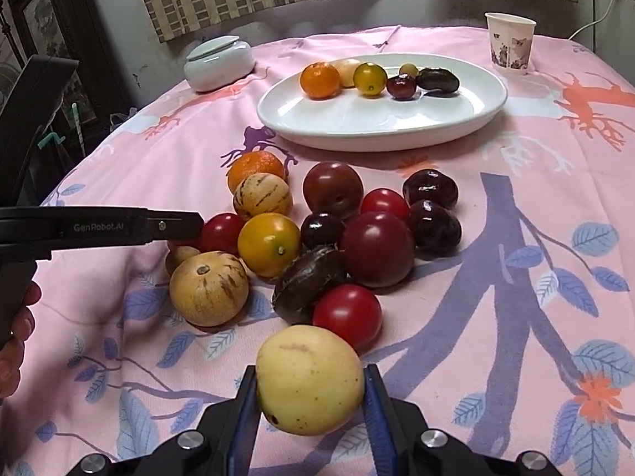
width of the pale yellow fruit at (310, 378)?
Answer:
approximately 3.2 cm
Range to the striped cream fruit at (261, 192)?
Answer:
approximately 20.8 cm
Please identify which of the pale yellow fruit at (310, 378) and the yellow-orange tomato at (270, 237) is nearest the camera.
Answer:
the pale yellow fruit
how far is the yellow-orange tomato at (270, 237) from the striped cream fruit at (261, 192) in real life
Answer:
approximately 4.1 cm
